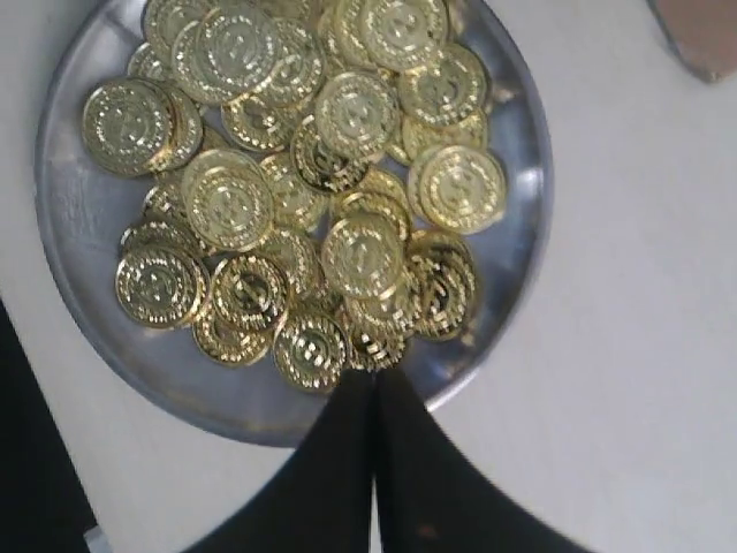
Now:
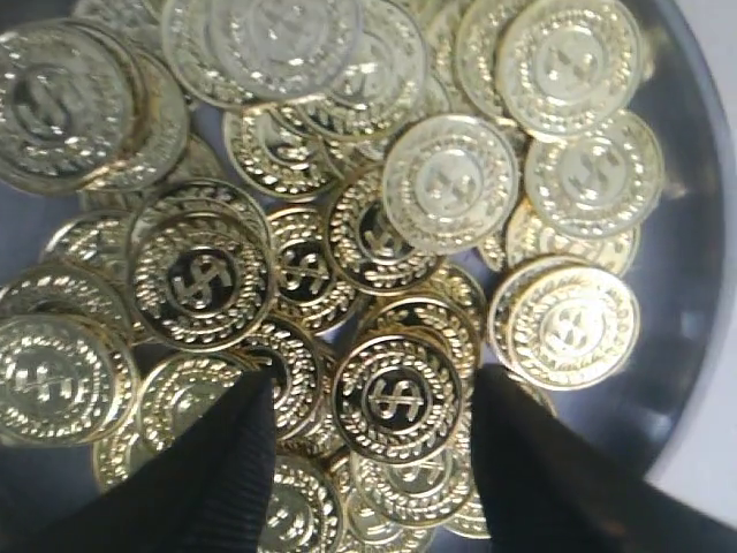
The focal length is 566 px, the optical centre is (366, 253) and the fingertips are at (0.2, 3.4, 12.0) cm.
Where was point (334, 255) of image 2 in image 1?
[302, 177]
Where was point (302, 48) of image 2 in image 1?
[249, 58]
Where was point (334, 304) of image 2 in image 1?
[311, 208]
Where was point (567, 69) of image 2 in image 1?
[402, 28]
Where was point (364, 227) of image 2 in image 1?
[315, 156]
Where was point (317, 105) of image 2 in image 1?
[268, 89]
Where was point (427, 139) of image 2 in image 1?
[335, 91]
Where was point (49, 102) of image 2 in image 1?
[125, 123]
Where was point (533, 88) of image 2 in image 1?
[387, 44]
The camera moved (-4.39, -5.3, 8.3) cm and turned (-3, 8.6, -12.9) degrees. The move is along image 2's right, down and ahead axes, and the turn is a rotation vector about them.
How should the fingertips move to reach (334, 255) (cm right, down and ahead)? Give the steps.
Match in image 1: (302, 177)
Lens distortion: small
Corrected for the turn = (302, 177) rotated by (3, -8.6, 12.9) degrees = (236, 122)
Parallax in y = 122 − 255 = -133 px
Pixels from centre = 122 − 253 = -131 px
Depth = (focal length × move down − pixels from centre × move ahead) / parallax = (566 × (-5.3) − (-131) × 8.3) / (-133) = (-2999.8 − (-1087.3)) / (-133) = -1912.5 / (-133) = 14.4 cm
Right of the camera = (x − centre x) × depth / focal length = (334 − 366) × 14.4 / 566 = -0.8 cm
Down from the camera = (y − centre y) × depth / focal length = (255 − 253) × 14.4 / 566 = 0.1 cm
Offset = (right, down, depth) − fingertips = (-0.8, 0.1, 14.4) − (0.2, 3.4, 12.0) = (-1.0, -3.3, 2.4) cm
If I closed now, would that point be between the fingertips? no
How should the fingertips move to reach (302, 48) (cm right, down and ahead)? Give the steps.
Match in image 1: (249, 58)
Lens distortion: small
Corrected for the turn = (249, 58) rotated by (3, -8.6, 12.9) degrees = (208, -16)
Parallax in x = 208 − 302 = -94 px
Pixels from centre = 208 − 366 = -158 px
Depth = (focal length × move right − pixels from centre × move ahead) / parallax = (566 × (-4.39) − (-158) × 8.3) / (-94) = (-2484.74 − (-1311.4)) / (-94) = -1173.34 / (-94) = 12.5 cm
Right of the camera = (x − centre x) × depth / focal length = (302 − 366) × 12.5 / 566 = -1.4 cm
Down from the camera = (y − centre y) × depth / focal length = (48 − 253) × 12.5 / 566 = -4.5 cm
Offset = (right, down, depth) − fingertips = (-1.4, -4.5, 12.5) − (0.2, 3.4, 12.0) = (-1.6, -7.9, 0.5) cm
If I closed now, would that point be between the fingertips? no
